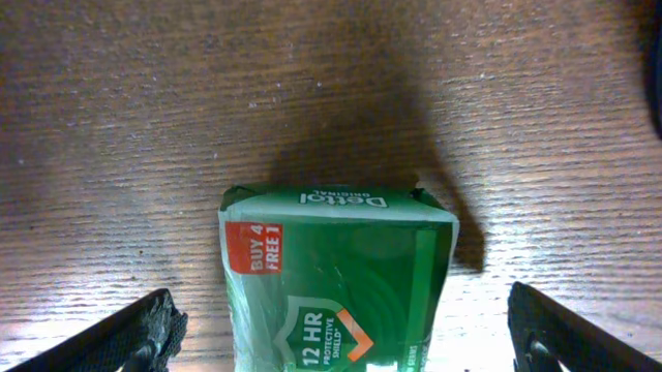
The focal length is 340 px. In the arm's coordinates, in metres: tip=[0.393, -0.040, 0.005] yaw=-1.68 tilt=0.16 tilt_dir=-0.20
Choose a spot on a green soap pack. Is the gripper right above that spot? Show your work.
Green soap pack: at (336, 251)
Going straight down, the gripper lands at: (327, 308)
Error right in the picture ≈ 0.001 m
Error up in the picture ≈ 0.025 m
Picture right, in the arm's axes = (cos(yaw), sin(yaw)) = (cos(-1.68), sin(-1.68)) = (-0.109, -0.994)
Picture up, in the arm's axes = (-sin(yaw), cos(yaw)) = (0.994, -0.109)
Move = error right · picture right + error up · picture up = 0.001 · (-0.109, -0.994) + 0.025 · (0.994, -0.109) = (0.025, -0.004) m
Target = tip + move = (0.393, -0.040) + (0.025, -0.004) = (0.418, -0.044) m
Distance to move = √(0.025² + (-0.004)²) = 0.025 m
Lined up (within 0.02 m)? 0.025 ≥ 0.02, so no
